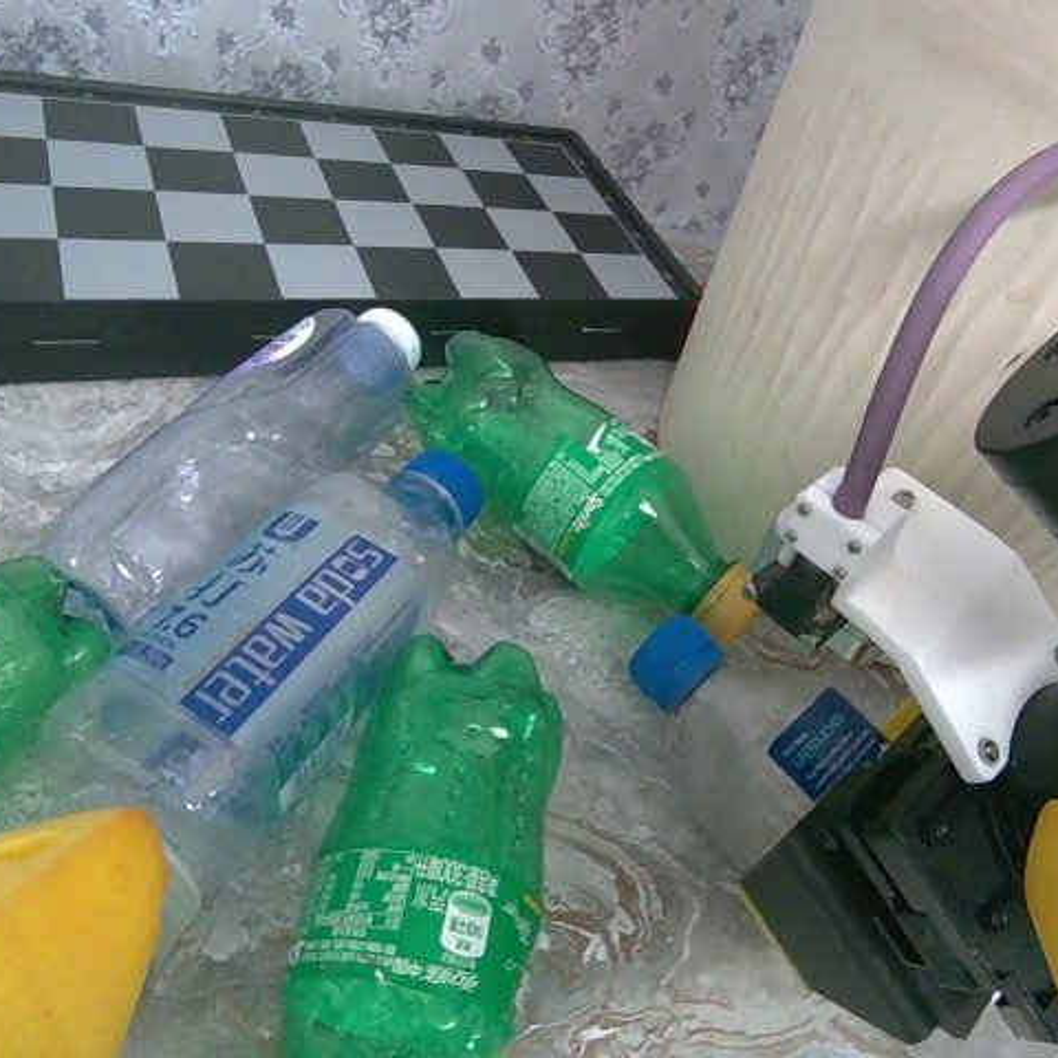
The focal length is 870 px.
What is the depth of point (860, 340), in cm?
28.5
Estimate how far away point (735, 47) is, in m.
0.55
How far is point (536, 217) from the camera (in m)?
0.46
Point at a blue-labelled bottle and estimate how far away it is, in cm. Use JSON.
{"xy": [212, 717], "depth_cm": 21.3}
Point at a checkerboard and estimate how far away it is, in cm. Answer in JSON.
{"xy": [51, 192], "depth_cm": 35.9}
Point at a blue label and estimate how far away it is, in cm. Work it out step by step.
Pixel: (829, 739)
Opposite edges: (794, 780), (859, 715)
Span in pixels = sqrt((859 - 794)**2 + (780 - 715)**2) = 92 px
Real span ~ 2.9 cm
Depth = focal length * real span / span in pixels = 870 * 2.9 / 92 = 27.4 cm
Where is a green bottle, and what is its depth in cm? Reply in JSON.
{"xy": [424, 909], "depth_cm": 19.4}
